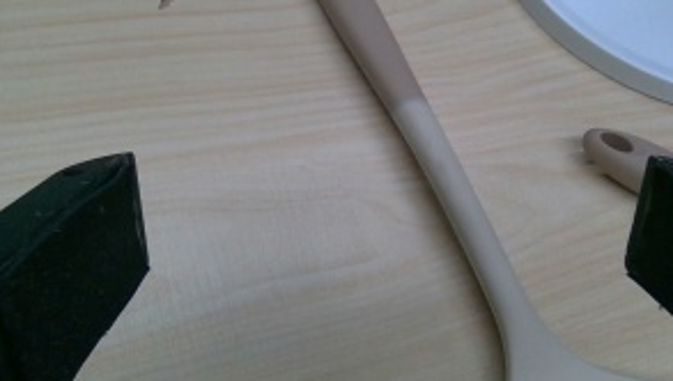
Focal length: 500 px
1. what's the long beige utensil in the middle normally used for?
It's normally used for handling food while cooking or serving.
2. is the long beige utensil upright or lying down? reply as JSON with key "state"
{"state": "lying down"}
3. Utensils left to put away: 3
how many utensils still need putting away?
3 utensils
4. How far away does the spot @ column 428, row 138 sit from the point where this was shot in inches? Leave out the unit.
7.7
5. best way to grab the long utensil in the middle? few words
Grip across its narrow handle.
